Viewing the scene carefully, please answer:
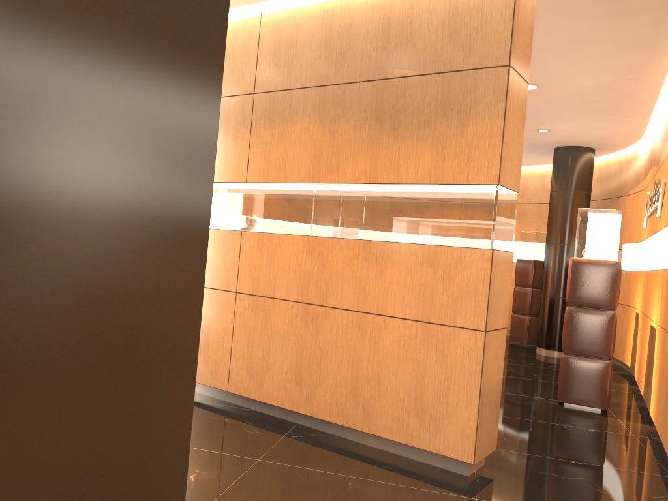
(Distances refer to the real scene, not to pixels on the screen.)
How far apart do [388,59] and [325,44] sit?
601 mm

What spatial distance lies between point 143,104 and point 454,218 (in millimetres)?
3222

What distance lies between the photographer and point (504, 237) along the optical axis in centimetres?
376

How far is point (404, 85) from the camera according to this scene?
4.01 metres

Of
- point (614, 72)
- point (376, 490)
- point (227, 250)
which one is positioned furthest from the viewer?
point (614, 72)

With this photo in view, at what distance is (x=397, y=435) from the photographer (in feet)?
12.8

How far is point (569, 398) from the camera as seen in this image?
5780mm

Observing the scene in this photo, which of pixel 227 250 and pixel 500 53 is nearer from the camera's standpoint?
pixel 500 53

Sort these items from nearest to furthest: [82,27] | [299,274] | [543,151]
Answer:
1. [82,27]
2. [299,274]
3. [543,151]

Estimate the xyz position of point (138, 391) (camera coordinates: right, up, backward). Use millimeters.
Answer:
(-246, -178, -728)

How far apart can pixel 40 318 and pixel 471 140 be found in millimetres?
3410

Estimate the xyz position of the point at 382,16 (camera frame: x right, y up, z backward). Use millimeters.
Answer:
(348, 1675, -4145)

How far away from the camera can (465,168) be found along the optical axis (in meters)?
3.73

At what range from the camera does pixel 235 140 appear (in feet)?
16.1

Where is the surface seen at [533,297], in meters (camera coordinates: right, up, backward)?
(3.43, -0.80, -9.96)

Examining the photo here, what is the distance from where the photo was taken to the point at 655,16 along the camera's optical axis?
4.33 m

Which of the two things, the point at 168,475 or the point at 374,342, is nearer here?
the point at 168,475

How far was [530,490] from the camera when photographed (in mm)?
3524

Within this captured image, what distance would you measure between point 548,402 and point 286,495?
372 centimetres

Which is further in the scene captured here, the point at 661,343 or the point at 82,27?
the point at 661,343

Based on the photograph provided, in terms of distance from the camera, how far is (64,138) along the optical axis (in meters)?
0.63

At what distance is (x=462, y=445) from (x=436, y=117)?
2130 mm

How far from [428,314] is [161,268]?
3218 millimetres
